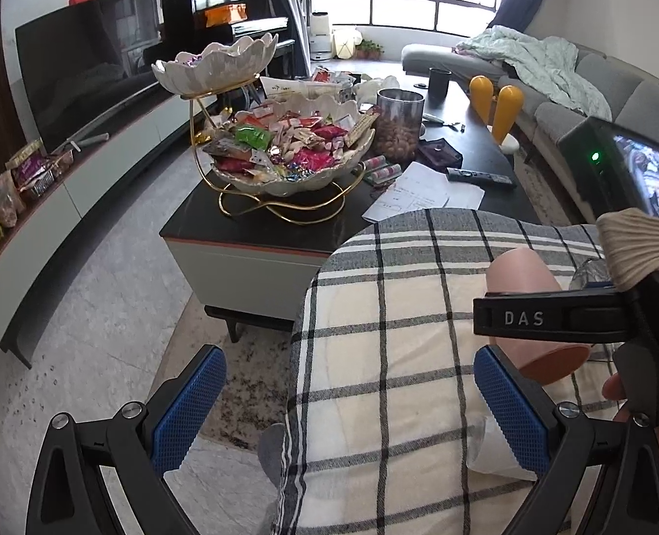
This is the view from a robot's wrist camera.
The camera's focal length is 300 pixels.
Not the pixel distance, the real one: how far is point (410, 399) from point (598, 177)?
~18.9 centimeters.
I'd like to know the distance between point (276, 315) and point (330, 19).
~435.8 centimeters.
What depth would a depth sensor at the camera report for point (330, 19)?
~313.1 centimeters.
